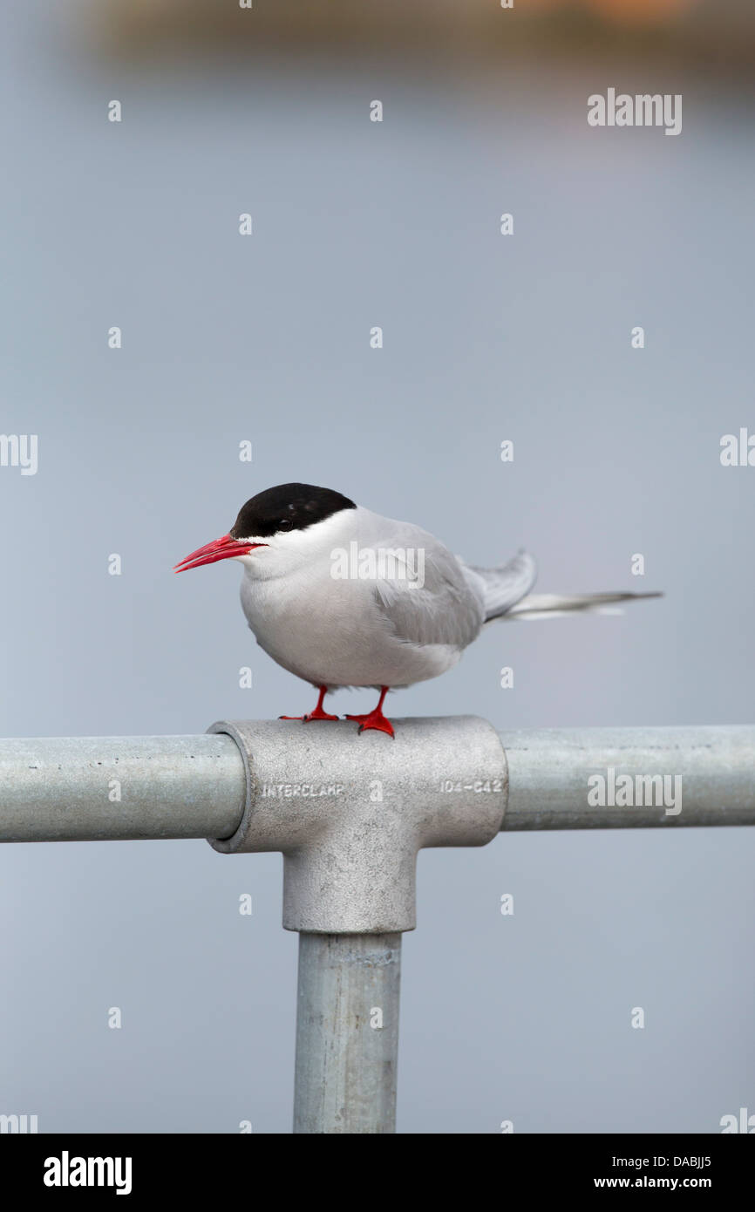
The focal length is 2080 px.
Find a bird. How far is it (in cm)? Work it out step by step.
Position in the image: (366, 593)
Edge pixels: (177, 564), (653, 596)
Size in the image = sqrt((653 - 177)**2 + (596 - 564)**2) = 477 px
Actual size ~ 21.6 cm
Distance from the camera = focal length * actual size / size in the image = 2080 * 21.6 / 477 = 94.2 cm
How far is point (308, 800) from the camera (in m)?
0.788
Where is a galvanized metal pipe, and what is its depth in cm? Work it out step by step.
Position in the image: (347, 1032)
Edge pixels: (342, 1132), (351, 936)
Size in the image = sqrt((351 - 342)**2 + (1132 - 936)**2) = 196 px
Actual size ~ 7.4 cm
Distance from the camera = focal length * actual size / size in the image = 2080 * 7.4 / 196 = 78.5 cm
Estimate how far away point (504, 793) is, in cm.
79.9
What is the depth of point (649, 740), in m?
0.809
